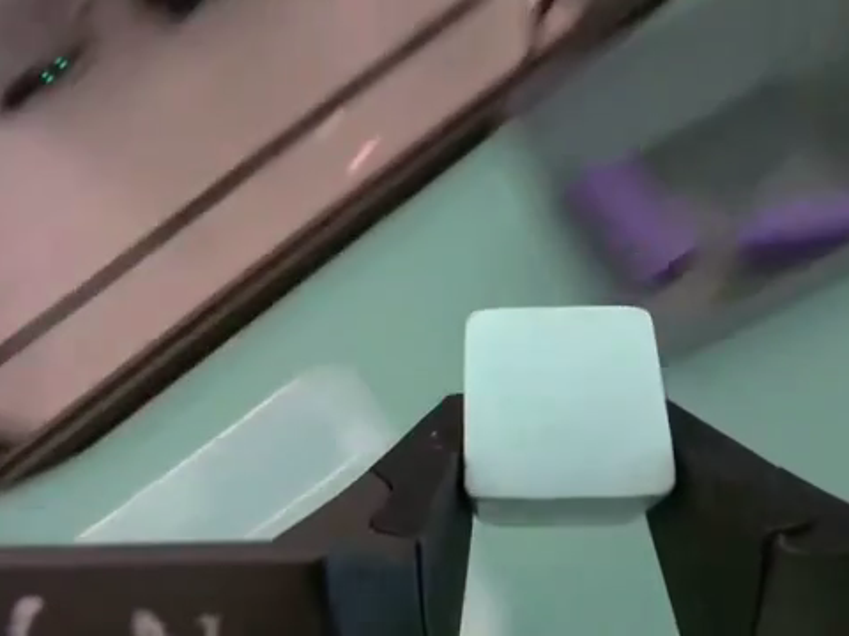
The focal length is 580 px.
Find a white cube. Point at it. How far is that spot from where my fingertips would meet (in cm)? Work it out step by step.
Where the fingertips would meet: pixel (556, 424), depth ≈ 11.0 cm
White cube: pixel (566, 435), depth ≈ 8.3 cm
Ahead = object depth − fingertip depth = 8.3 − 11.0 = -2.7 cm
Right of the fingertips ≈ -0.1 cm
Down from the fingertips ≈ -0.3 cm
Straight-line distance = √(ahead² + right² + down²) = √((-2.7)² + (-0.1)² + (-0.3)²) = 2.7 cm
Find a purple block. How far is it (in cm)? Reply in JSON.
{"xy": [618, 202], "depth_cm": 31.5}
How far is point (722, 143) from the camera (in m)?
0.336
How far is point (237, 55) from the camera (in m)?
1.802
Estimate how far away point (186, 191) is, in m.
1.613
